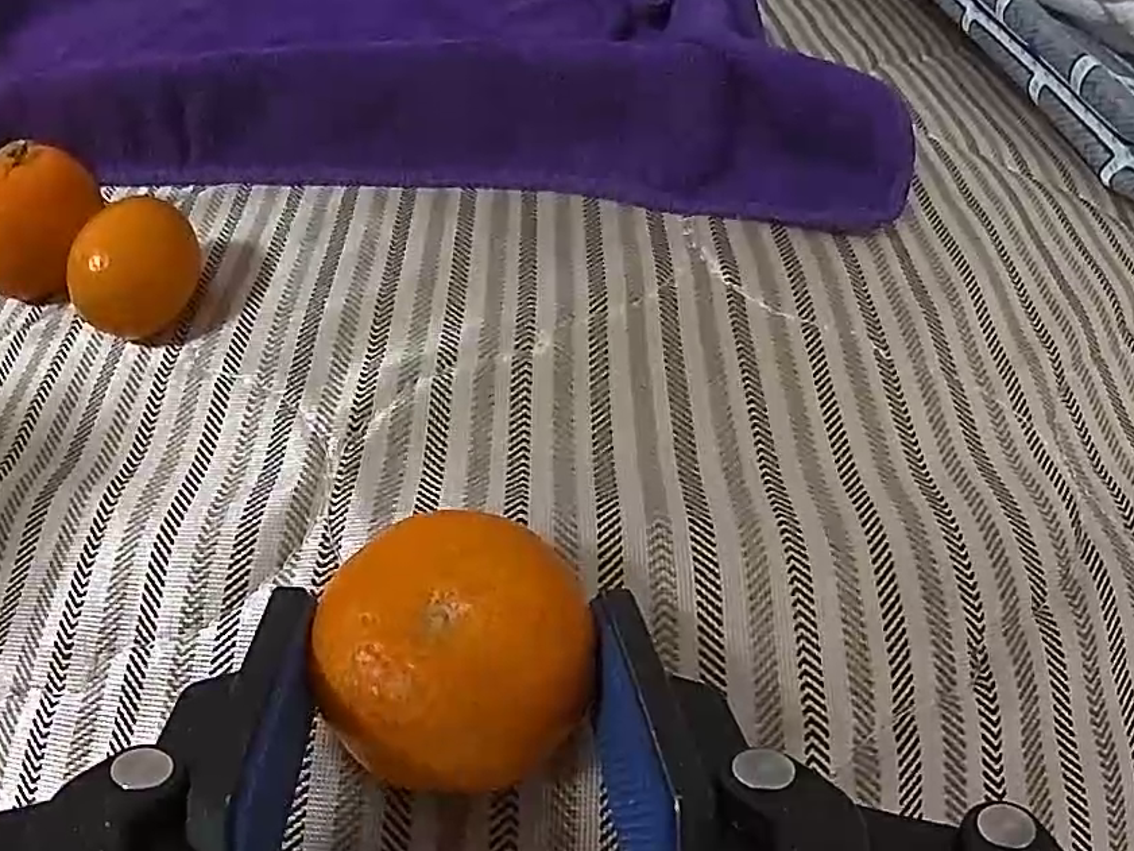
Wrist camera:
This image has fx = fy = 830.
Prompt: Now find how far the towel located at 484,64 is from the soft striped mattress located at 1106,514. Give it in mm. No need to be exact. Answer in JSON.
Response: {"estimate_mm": 174}

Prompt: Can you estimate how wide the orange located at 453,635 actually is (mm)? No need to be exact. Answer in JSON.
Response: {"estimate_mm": 37}

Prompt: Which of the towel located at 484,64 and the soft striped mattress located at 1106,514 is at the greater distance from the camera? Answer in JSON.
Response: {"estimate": "towel"}

